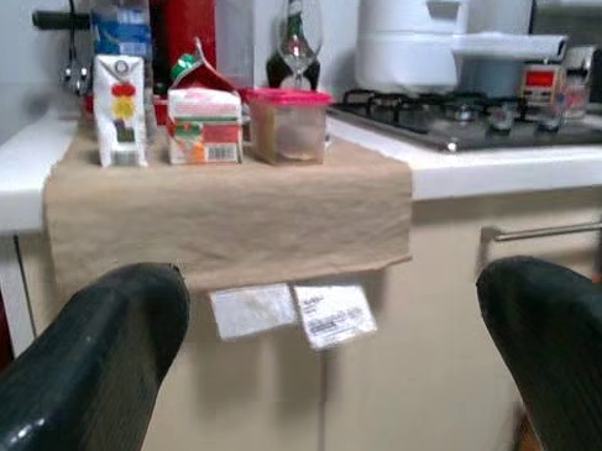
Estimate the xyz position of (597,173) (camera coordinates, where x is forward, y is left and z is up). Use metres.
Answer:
(0.564, -0.337, 0.059)

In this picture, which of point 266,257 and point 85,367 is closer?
point 85,367

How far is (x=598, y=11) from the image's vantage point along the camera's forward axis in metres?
1.027

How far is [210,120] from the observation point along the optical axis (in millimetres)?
449

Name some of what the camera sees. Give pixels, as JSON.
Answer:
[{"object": "wine glass", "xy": [303, 31]}, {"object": "water bottle", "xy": [124, 0]}]

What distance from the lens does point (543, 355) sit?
81 mm

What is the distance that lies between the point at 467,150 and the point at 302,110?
0.733 ft

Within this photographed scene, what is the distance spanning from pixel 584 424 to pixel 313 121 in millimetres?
408

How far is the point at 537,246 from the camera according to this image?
1.901 feet

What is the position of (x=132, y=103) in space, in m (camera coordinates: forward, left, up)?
(0.430, 0.144, 0.105)

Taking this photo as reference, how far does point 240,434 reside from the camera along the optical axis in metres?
0.542

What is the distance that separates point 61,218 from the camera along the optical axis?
382mm

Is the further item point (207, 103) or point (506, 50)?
point (506, 50)

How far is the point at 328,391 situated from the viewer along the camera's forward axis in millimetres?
562

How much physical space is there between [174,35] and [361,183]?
1.273 ft

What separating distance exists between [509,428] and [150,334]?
0.722m

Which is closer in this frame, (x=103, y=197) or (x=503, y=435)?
(x=103, y=197)

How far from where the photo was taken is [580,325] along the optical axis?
0.071m
